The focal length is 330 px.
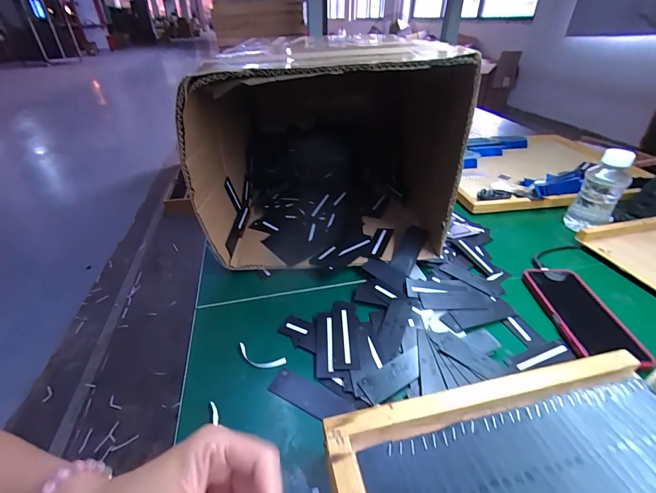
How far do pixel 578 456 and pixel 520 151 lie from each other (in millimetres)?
985

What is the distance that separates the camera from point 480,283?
19.76 inches

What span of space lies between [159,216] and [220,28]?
4.682 ft

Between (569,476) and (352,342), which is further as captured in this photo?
(352,342)

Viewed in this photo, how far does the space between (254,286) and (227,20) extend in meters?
0.888

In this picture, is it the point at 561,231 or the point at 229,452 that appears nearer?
the point at 229,452

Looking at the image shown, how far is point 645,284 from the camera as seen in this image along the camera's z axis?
1.627 ft

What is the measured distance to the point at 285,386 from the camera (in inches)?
14.03

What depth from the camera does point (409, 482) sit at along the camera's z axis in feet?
0.771

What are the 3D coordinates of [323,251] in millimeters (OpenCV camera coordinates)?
(-7, 7, 521)

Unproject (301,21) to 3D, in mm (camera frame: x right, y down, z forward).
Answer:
(-85, -731, 1065)

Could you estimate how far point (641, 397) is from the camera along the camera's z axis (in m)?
0.286

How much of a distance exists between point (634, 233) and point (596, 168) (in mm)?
137

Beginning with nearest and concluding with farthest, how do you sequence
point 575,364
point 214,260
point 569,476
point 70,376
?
point 569,476
point 575,364
point 214,260
point 70,376

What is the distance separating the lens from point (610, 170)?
0.574m

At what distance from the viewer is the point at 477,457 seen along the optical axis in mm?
249

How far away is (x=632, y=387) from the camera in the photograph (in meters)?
0.293

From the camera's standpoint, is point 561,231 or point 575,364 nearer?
point 575,364

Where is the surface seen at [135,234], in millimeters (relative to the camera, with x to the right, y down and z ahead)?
(-1169, -70, 1980)

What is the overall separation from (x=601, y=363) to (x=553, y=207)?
1.625 feet

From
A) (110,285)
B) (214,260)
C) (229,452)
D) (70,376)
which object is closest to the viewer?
(229,452)

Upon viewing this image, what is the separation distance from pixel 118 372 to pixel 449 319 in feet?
4.269

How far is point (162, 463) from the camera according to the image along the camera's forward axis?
192 mm
